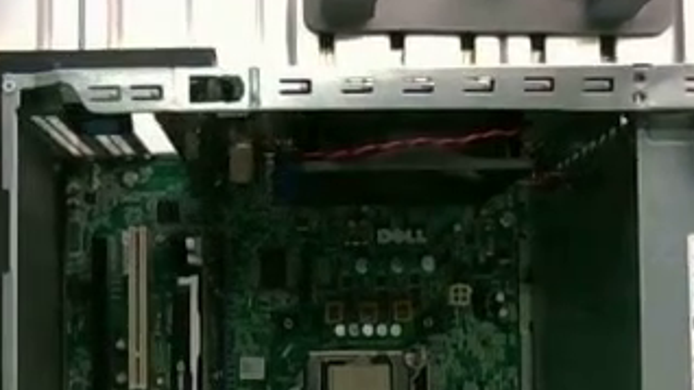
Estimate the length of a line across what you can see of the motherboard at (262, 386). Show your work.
Physical span ≈ 24.5 cm
Opposite edges: (67, 385), (525, 389)
Apparent span = sqrt((525 - 67)^2 + (389 - 385)^2) = 458 px
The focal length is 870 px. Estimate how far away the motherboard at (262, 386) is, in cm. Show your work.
Distance from the camera = focal length * physical span / apparent span = 870 * 24.5 / 458 = 46.5 cm
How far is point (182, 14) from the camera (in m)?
0.48
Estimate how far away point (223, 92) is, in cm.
30.8
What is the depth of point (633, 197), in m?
0.33
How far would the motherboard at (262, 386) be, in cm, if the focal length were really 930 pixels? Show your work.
Distance from the camera = focal length * physical span / apparent span = 930 * 24.5 / 458 = 49.7 cm
